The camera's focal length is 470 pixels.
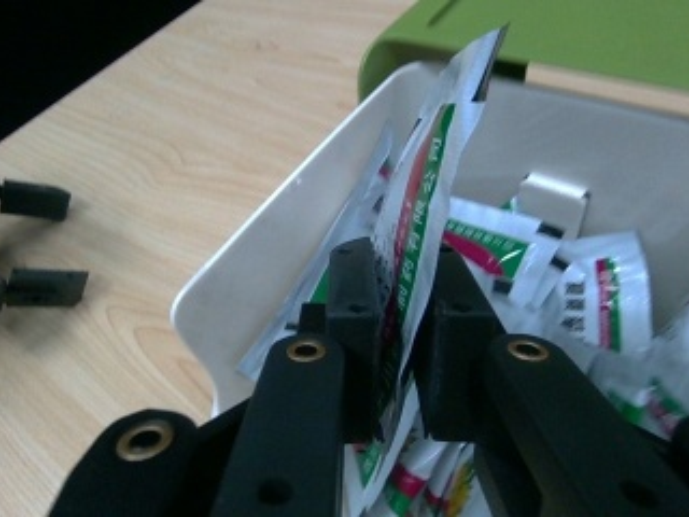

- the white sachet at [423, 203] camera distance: 84 mm.
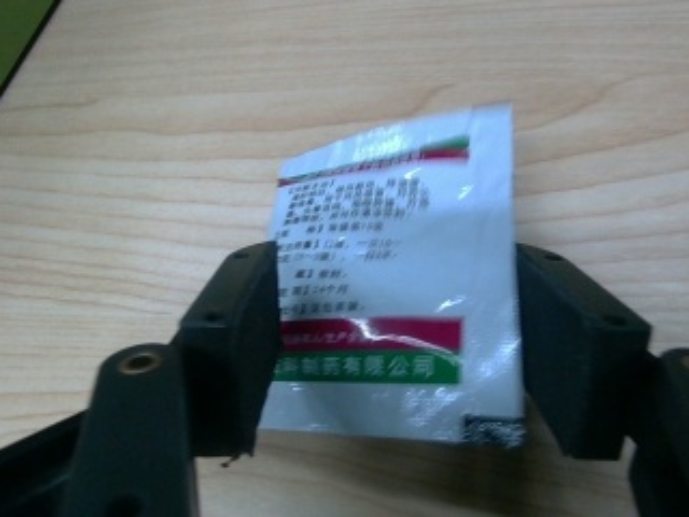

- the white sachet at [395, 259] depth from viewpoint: 96 mm.
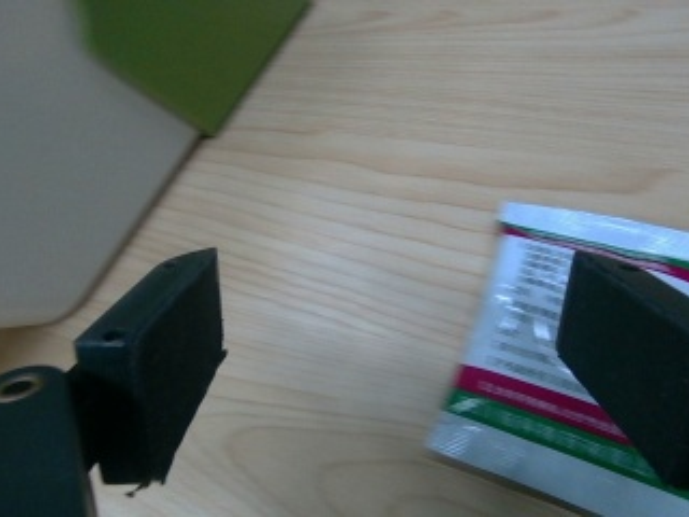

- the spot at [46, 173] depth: 155 mm.
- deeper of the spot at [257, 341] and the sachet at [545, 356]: The spot at [257, 341].
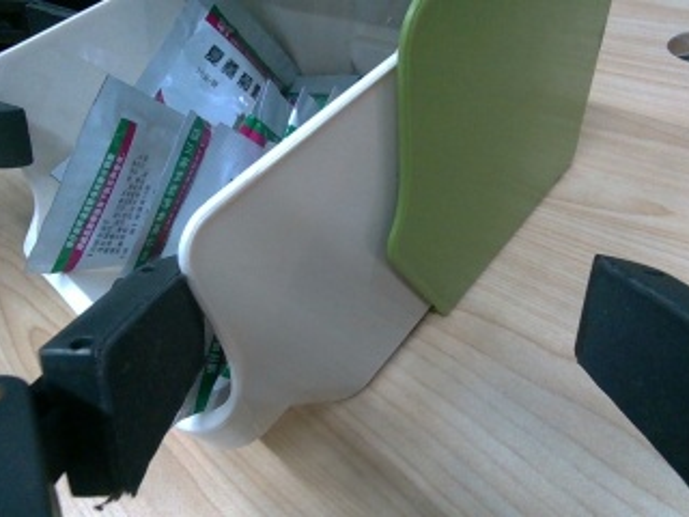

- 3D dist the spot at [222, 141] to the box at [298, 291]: 83 mm.
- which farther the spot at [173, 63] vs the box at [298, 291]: The spot at [173, 63].
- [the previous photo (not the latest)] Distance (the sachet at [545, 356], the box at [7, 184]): 170 mm.
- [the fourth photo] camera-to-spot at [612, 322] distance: 87 mm.
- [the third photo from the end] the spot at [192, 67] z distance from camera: 182 mm.
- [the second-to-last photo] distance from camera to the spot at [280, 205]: 188 mm.
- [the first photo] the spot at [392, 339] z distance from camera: 90 mm.
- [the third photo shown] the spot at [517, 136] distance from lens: 181 mm.
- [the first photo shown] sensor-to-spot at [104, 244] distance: 317 mm.
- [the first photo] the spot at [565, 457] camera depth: 51 mm.
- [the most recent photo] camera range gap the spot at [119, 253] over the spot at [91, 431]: 102 mm.
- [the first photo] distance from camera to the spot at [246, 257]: 147 mm.
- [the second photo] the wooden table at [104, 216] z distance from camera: 155 mm.
